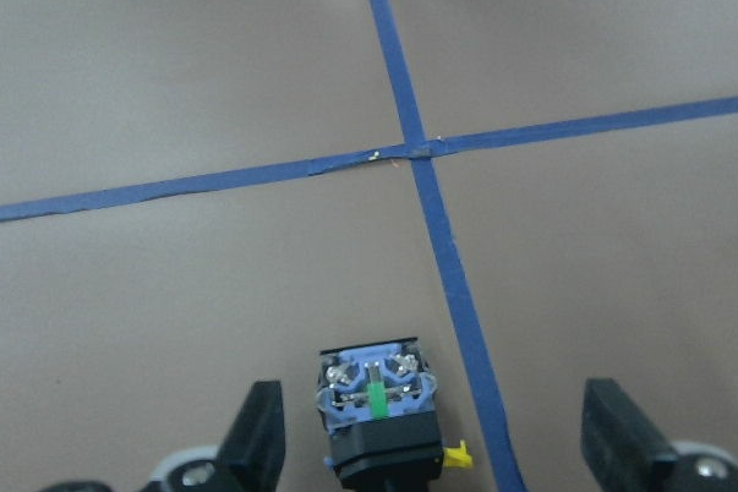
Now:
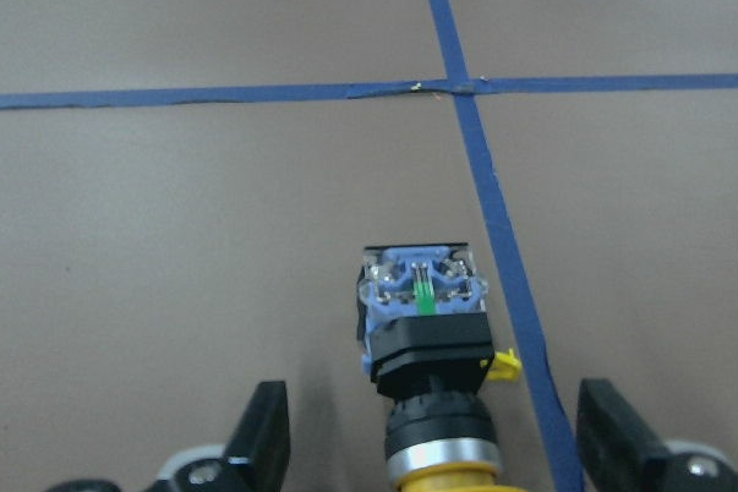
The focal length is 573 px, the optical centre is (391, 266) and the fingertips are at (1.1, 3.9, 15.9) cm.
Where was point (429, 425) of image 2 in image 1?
out of view
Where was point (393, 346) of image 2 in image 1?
[350, 453]
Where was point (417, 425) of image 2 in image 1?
out of view
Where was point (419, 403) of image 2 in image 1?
out of view
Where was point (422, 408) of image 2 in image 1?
out of view
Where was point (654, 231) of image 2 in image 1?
[613, 286]
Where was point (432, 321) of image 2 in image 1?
[384, 425]
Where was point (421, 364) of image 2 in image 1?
[376, 468]
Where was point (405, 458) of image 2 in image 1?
out of view
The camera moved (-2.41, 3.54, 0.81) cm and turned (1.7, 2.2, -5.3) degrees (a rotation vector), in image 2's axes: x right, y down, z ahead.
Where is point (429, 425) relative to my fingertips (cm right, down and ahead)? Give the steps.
In image 1: out of view, so can't triangulate
Estimated depth ≈ 14.2 cm
Right of the camera = (x - centre x) × depth / focal length = (429 - 391) × 14.2 / 573 = 0.9 cm
Down from the camera = (y - centre y) × depth / focal length = (425 - 266) × 14.2 / 573 = 3.9 cm
Offset = (right, down, depth) - fingertips = (0.9, 3.9, 14.2) - (1.1, 3.9, 15.9) = (-0.2, 0.0, -1.7) cm
Is that point where the fingertips would close? yes
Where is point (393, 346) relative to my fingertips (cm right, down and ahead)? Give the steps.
In image 1: (350, 453)
Lens distortion: small
With the camera's turn undone = (350, 453) rotated by (-1.7, -2.2, 5.3) degrees = (309, 467)
Disparity in y = 467 - 346 = 121 px
Pixels from centre = 467 - 266 = 201 px
Depth = (focal length × move down - pixels from centre × move ahead) / disparity = (573 × 3.54 - 201 × 0.81) / 121 = (2028.42 - 162.81) / 121 = 1865.61 / 121 = 15.4 cm
Right of the camera = (x - centre x) × depth / focal length = (393 - 391) × 15.4 / 573 = 0.1 cm
Down from the camera = (y - centre y) × depth / focal length = (346 - 266) × 15.4 / 573 = 2.2 cm
Offset = (right, down, depth) - fingertips = (0.1, 2.2, 15.4) - (1.1, 3.9, 15.9) = (-1.0, -1.7, -0.5) cm
Is that point where the fingertips would close? maybe
